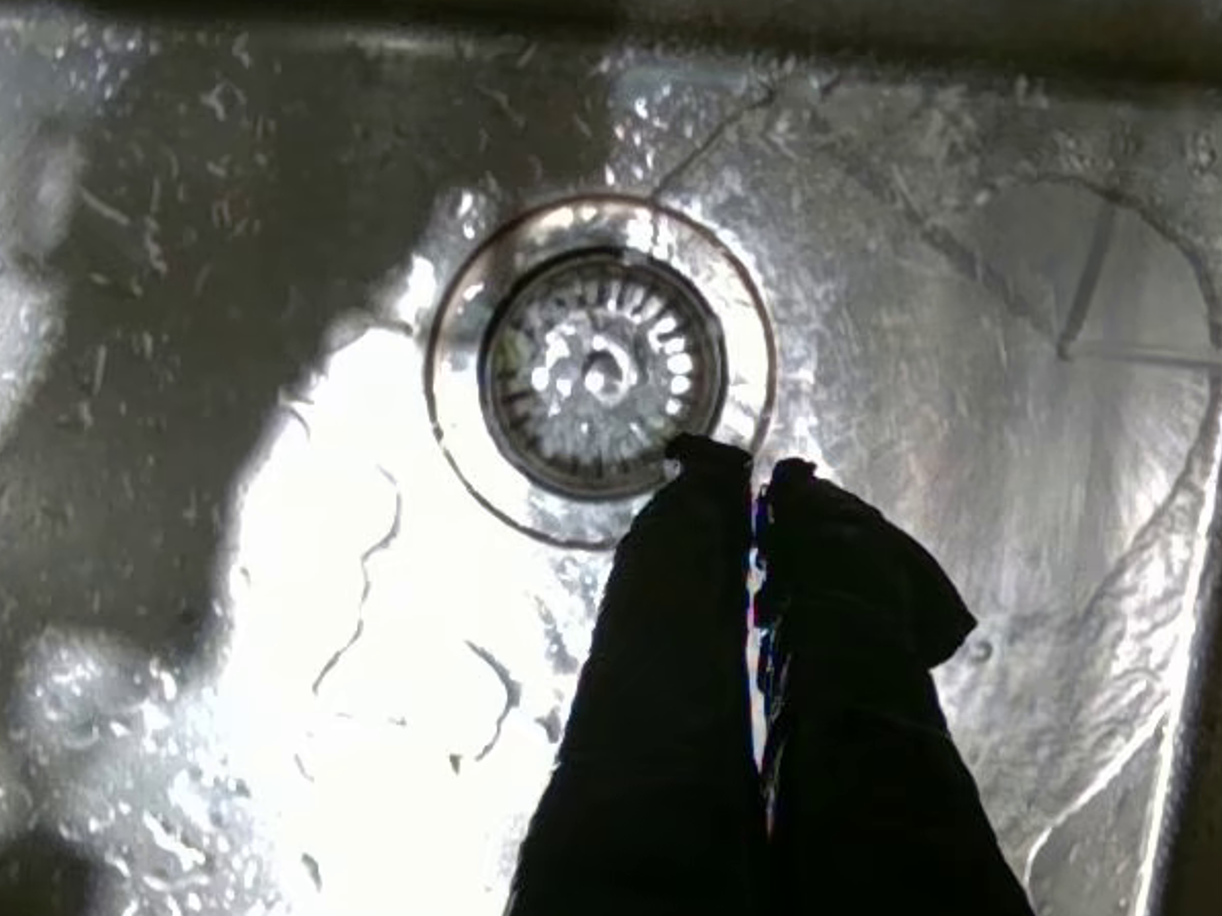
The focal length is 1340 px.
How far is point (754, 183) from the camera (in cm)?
42.6
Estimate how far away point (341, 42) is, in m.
0.39
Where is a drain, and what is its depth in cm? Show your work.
Pixel: (604, 348)
Endpoints: (451, 460), (735, 261)
Size in the image = √((735 - 451)² + (460 - 261)²) = 347 px
Real size ≈ 11.2 cm
Depth = focal length × real size / size in the image = 1340 × 11.2 / 347 = 43.3 cm
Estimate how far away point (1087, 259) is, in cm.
45.6
